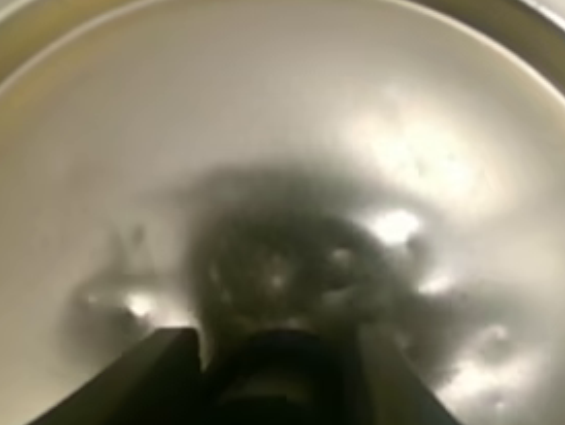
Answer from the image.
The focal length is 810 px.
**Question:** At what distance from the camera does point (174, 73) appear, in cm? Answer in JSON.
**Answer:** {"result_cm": 13.7}

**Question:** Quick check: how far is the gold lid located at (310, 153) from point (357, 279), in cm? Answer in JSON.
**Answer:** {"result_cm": 2.3}

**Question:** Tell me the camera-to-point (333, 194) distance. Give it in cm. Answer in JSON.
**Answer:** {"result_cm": 13.6}

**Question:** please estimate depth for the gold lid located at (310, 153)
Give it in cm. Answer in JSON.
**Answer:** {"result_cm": 13.6}

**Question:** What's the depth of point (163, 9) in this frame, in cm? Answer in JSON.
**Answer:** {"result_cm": 13.6}

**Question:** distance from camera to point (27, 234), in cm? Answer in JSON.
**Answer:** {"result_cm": 14.4}

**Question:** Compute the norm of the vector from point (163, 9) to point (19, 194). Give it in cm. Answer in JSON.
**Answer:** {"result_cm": 4.1}

